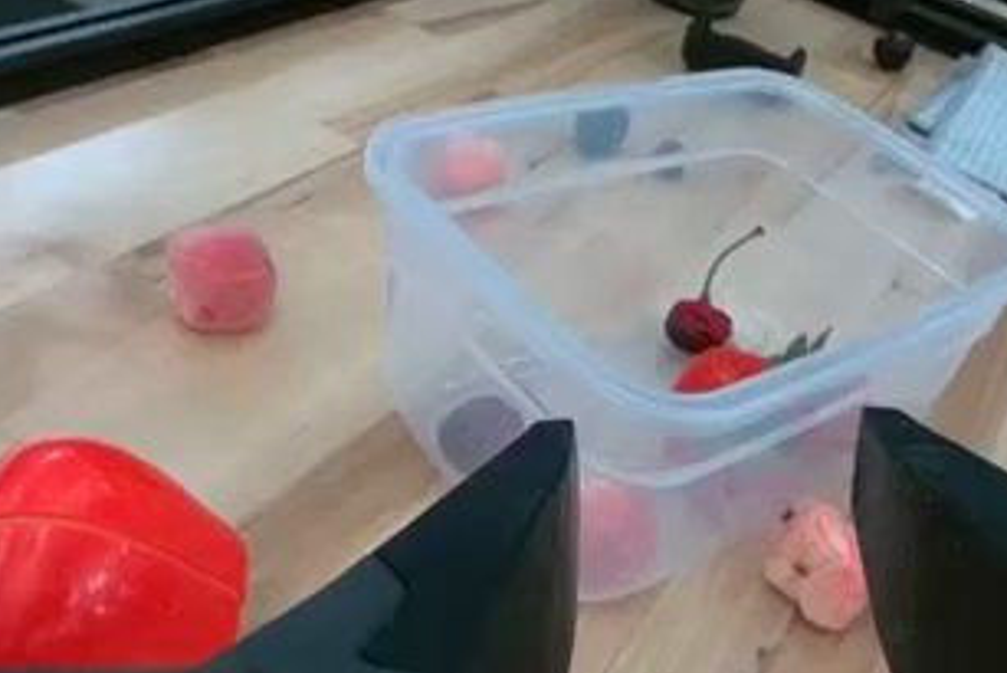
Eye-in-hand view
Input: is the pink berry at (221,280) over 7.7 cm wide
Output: no
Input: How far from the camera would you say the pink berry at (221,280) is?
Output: 30.2 cm
